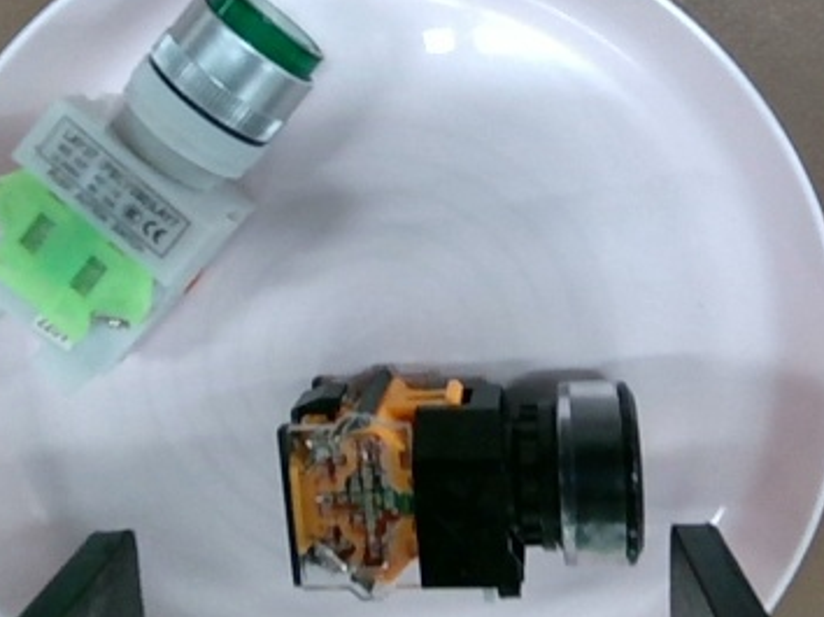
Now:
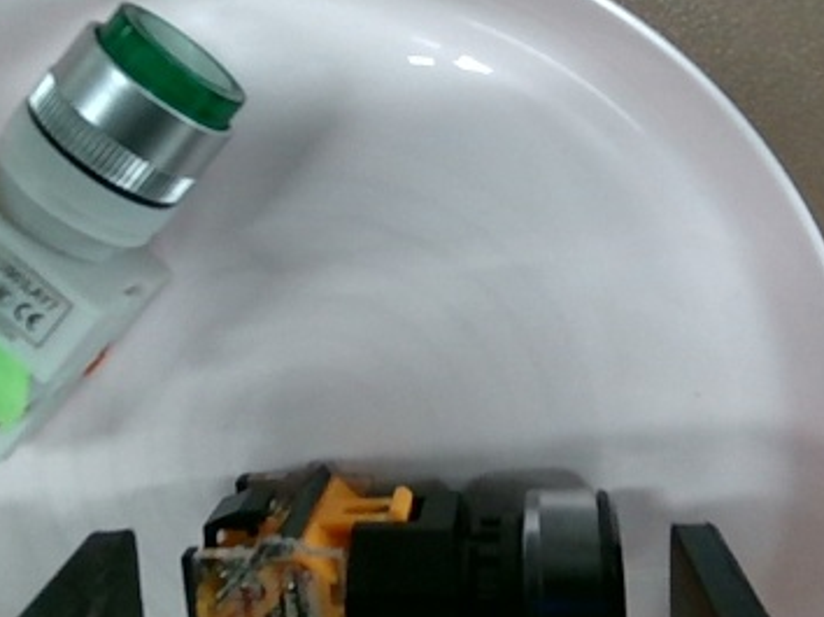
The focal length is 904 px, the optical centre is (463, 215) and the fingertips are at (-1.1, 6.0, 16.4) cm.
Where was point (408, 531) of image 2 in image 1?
[462, 410]
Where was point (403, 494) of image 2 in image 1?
[455, 385]
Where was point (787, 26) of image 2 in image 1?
out of view
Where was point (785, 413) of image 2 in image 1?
[772, 323]
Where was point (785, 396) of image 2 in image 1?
[773, 309]
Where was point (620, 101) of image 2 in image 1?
[636, 57]
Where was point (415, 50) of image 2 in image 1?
[465, 16]
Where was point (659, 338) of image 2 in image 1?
[668, 259]
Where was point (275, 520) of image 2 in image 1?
[348, 408]
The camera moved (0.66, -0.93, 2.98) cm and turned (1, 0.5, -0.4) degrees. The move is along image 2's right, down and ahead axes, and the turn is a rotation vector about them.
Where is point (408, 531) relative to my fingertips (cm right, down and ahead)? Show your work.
Same point in image 1: (462, 410)
Lens distortion: small
Without the rotation = (462, 410) rotated by (-1, -0.5, 0.4) degrees = (453, 427)
Shift in y = 427 - 531 = -104 px
Pixels from centre = 427 - 215 = 212 px
Depth = (focal length × move down - pixels from centre × move ahead) / shift = (904 × (-0.93) - 212 × 2.98) / (-104) = (-840.72 - 631.76) / (-104) = -1472.48 / (-104) = 14.2 cm
Right of the camera = (x - centre x) × depth / focal length = (408 - 463) × 14.2 / 904 = -0.9 cm
Down from the camera = (y - centre y) × depth / focal length = (531 - 215) × 14.2 / 904 = 5.0 cm
Offset = (right, down, depth) - fingertips = (-0.9, 5.0, 14.2) - (-1.1, 6.0, 16.4) = (0.2, -1.0, -2.2) cm
Between the fingers? maybe
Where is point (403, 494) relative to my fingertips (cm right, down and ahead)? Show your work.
Same point in image 1: (455, 385)
Lens distortion: small
Without the rotation = (455, 385) rotated by (-1, -0.5, 0.4) degrees = (446, 401)
Shift in y = 401 - 494 = -93 px
Pixels from centre = 401 - 215 = 186 px
Depth = (focal length × move down - pixels from centre × move ahead) / shift = (904 × (-0.93) - 186 × 2.98) / (-93) = (-840.72 - 554.28) / (-93) = -1395 / (-93) = 15.0 cm
Right of the camera = (x - centre x) × depth / focal length = (403 - 463) × 15.0 / 904 = -1.0 cm
Down from the camera = (y - centre y) × depth / focal length = (494 - 215) × 15.0 / 904 = 4.6 cm
Offset = (right, down, depth) - fingertips = (-1.0, 4.6, 15.0) - (-1.1, 6.0, 16.4) = (0.1, -1.4, -1.4) cm
Between the fingers? maybe
